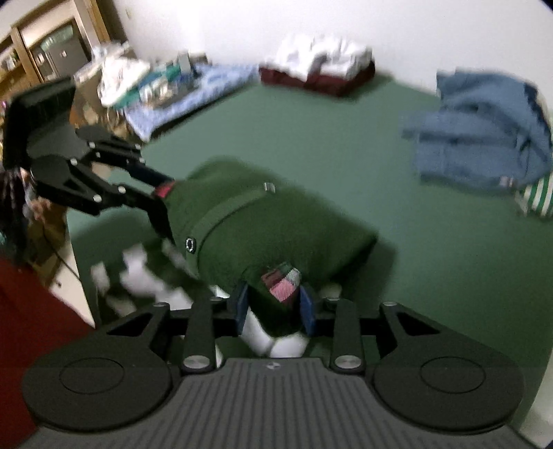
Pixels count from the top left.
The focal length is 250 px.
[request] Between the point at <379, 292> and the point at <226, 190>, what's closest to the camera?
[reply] The point at <226, 190>
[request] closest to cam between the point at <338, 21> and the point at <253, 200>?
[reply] The point at <253, 200>
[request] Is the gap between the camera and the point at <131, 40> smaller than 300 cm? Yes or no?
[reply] Yes
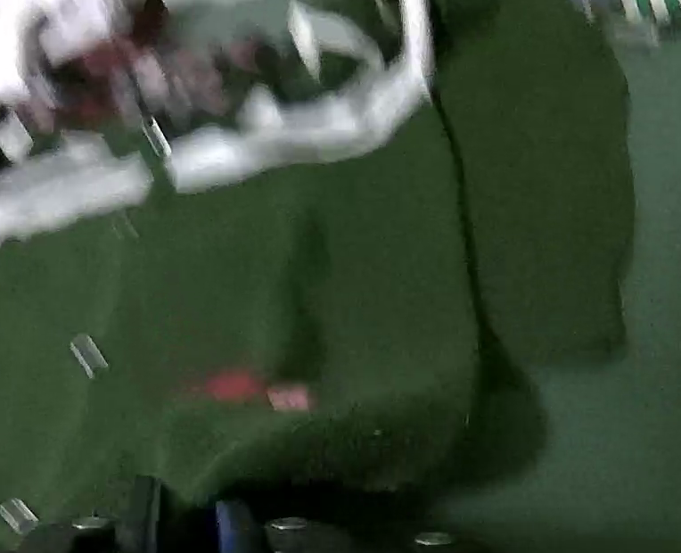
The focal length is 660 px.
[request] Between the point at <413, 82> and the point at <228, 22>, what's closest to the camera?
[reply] The point at <413, 82>
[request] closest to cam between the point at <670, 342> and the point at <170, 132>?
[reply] The point at <670, 342>
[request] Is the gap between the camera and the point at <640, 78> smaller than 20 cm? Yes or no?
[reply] No
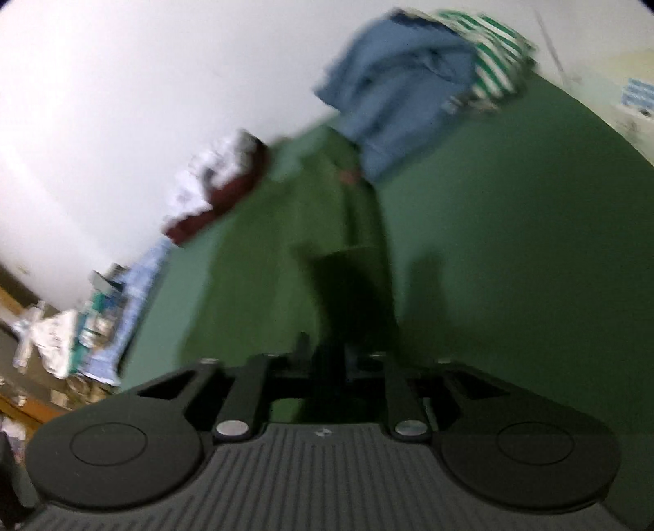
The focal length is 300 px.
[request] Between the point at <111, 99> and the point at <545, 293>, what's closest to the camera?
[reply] The point at <545, 293>
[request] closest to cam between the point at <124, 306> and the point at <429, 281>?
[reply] The point at <429, 281>
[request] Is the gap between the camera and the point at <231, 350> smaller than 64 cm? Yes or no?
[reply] Yes
